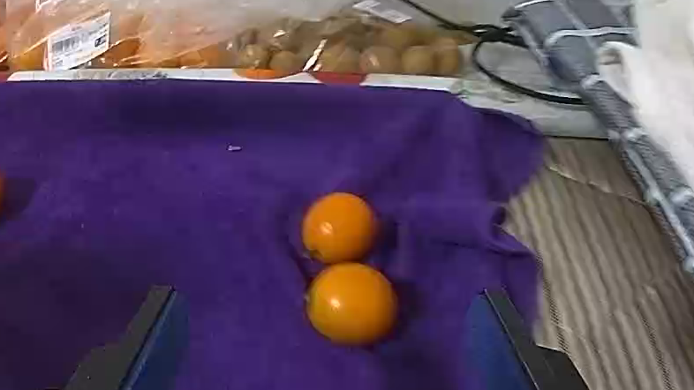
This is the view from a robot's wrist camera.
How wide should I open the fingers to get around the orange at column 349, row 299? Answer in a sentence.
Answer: To fit around the orange at column 349, row 299, the fingers should spread 3.5 centimeters.
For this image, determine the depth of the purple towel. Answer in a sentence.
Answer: From the look of it, the purple towel is 28.5 centimeters from the camera.
